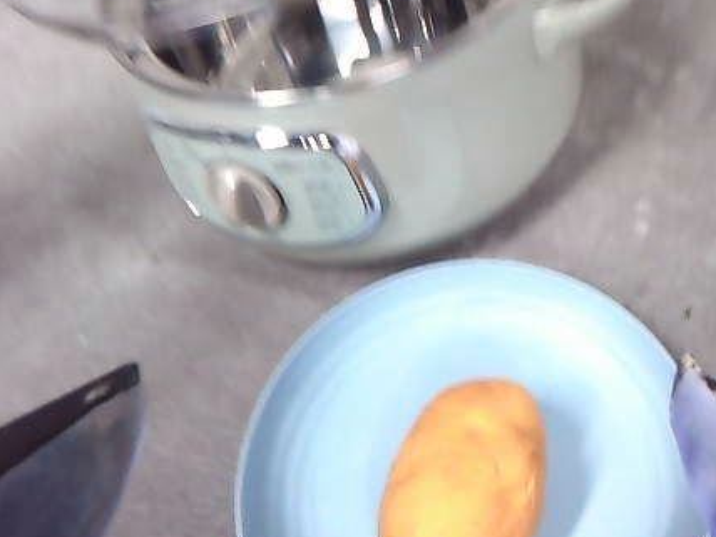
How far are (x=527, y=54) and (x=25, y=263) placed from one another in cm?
33.6

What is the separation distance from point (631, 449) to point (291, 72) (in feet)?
0.971

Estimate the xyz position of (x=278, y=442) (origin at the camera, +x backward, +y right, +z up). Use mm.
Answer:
(-357, -36, -81)

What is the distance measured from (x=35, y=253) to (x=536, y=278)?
0.316m

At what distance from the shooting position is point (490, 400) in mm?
299

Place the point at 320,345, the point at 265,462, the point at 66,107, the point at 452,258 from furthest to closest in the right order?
the point at 66,107 > the point at 452,258 > the point at 320,345 > the point at 265,462

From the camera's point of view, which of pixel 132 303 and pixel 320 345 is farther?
pixel 132 303

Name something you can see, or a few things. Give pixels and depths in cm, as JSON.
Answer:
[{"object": "steamer", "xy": [367, 159], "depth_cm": 33.5}, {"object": "plate", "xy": [317, 425], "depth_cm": 36.4}]

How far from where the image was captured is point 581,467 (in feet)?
1.069

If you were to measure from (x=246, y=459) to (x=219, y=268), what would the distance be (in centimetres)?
13.7

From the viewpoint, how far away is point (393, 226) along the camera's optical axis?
371 mm

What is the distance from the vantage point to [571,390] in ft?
1.134

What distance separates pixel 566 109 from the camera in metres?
0.394

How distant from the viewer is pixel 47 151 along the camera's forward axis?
1.806 ft

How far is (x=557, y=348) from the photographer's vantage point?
357mm

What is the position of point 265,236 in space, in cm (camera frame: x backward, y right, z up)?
(-38.0, -4.6, 1.6)

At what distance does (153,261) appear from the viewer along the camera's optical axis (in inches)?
18.29

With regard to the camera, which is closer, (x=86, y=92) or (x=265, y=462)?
(x=265, y=462)
